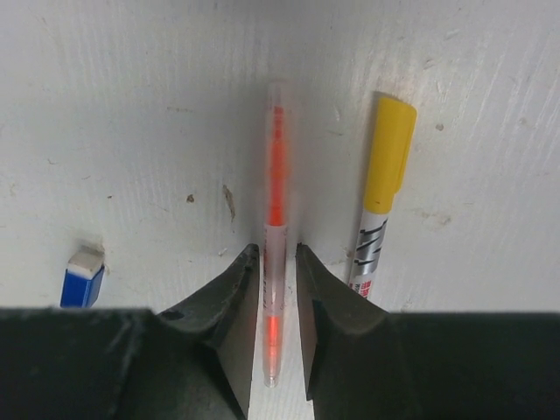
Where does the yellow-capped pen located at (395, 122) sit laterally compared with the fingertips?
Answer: 0.041 m right
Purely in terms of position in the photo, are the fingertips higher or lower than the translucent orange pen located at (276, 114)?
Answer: lower
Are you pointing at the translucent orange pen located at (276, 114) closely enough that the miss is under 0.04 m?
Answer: nope
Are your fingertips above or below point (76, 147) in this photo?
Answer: below
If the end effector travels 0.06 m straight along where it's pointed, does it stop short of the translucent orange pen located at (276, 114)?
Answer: nope
